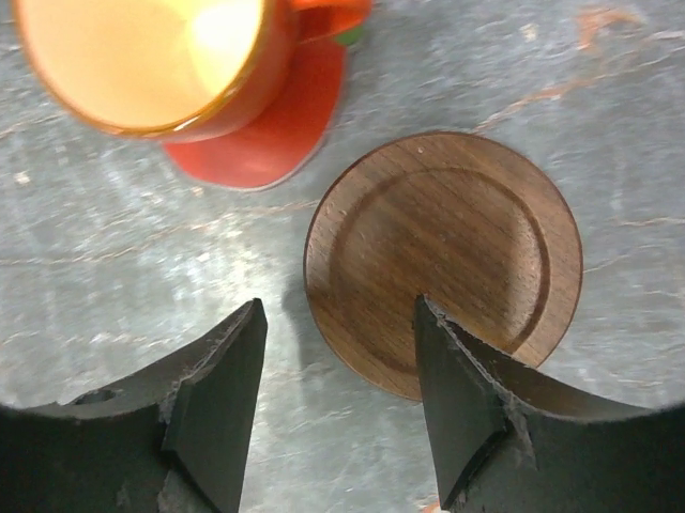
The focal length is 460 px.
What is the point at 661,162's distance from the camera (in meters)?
0.14

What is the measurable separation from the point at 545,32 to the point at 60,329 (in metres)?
0.20

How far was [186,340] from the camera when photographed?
17.4cm

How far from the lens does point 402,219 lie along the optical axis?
153 millimetres

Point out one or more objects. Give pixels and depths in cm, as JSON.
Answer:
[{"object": "worktop", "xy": [52, 267], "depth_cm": 18.0}]

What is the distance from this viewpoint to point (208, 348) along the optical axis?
0.332 feet

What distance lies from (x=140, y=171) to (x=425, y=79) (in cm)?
10.6

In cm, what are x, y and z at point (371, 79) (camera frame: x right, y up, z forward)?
(1.0, 5.9, 15.4)

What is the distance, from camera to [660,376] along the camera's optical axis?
0.489ft

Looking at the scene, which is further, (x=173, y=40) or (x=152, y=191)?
(x=152, y=191)

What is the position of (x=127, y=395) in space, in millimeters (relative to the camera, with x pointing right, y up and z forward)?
(-35, -23, 75)

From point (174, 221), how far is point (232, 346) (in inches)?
3.22

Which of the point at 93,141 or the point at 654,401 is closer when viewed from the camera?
the point at 654,401

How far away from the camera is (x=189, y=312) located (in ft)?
0.57

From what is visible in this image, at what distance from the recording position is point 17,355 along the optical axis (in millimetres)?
186

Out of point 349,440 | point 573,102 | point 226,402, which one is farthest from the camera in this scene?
point 349,440

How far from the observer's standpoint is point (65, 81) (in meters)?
0.11

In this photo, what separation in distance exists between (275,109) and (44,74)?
6.8 cm
